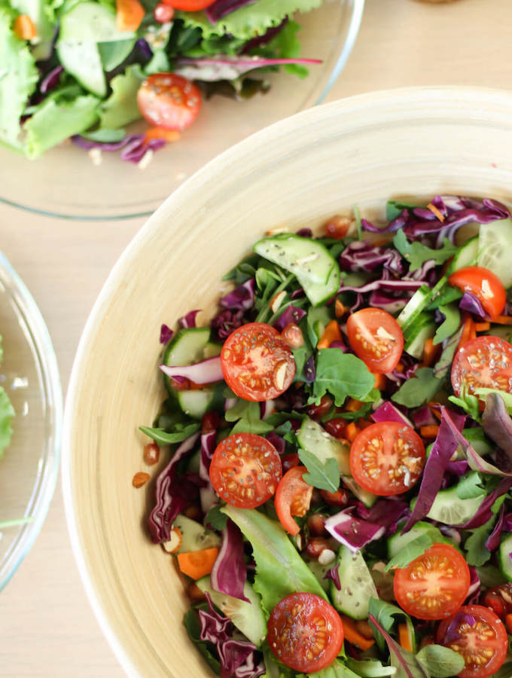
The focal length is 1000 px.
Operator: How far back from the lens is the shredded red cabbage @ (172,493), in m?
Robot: That's 0.376 metres.
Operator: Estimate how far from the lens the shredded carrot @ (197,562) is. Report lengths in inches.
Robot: Estimated at 14.7 inches.
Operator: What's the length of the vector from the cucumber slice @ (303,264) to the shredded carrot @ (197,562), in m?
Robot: 0.118 metres or so.
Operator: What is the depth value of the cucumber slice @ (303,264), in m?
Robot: 0.375 metres.
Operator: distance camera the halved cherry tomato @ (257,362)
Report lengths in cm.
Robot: The camera is 36.2 centimetres from the halved cherry tomato @ (257,362).
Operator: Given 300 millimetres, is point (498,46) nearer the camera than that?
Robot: No
